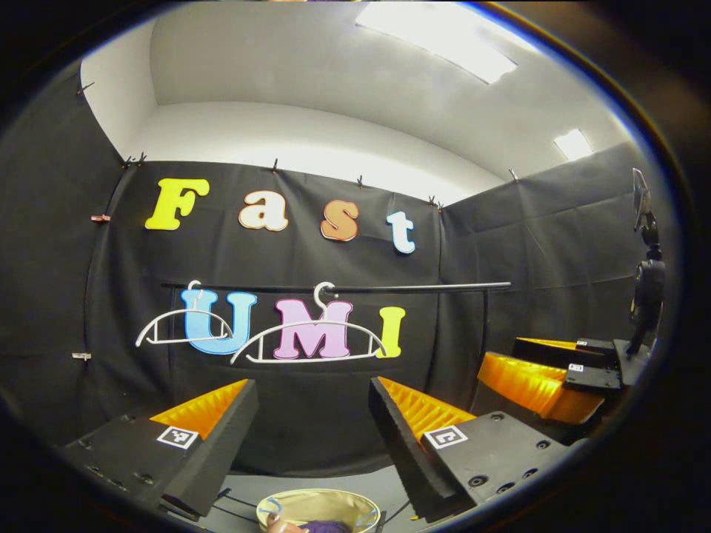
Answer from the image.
* **estimated depth of the black rail located at [357, 289]:** 499 mm
* **estimated depth of point [163, 237]:** 800 mm
* **estimated depth of point [415, 352]:** 1136 mm
* **estimated depth of point [235, 141]:** 1469 mm
* **estimated depth of point [468, 164]:** 2413 mm
* **estimated depth of point [483, 387]:** 808 mm
* **measured depth of point [366, 206]:** 1272 mm
* **measured depth of point [421, 414]:** 103 mm
